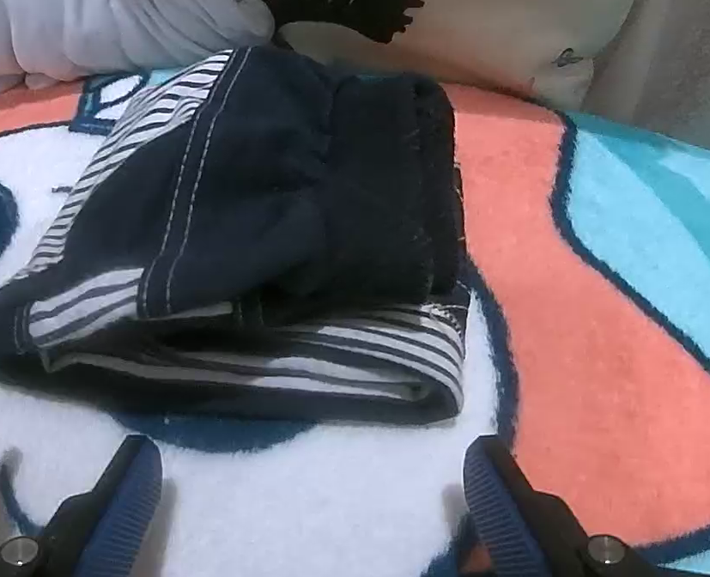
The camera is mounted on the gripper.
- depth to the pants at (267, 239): 5 in.
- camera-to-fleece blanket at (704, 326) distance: 7 in.
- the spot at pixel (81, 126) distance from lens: 11 in.
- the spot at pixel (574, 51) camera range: 10 in.
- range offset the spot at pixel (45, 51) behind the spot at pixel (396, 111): 4 in.
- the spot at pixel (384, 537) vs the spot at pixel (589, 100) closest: The spot at pixel (384, 537).
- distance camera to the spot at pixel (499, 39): 10 in.
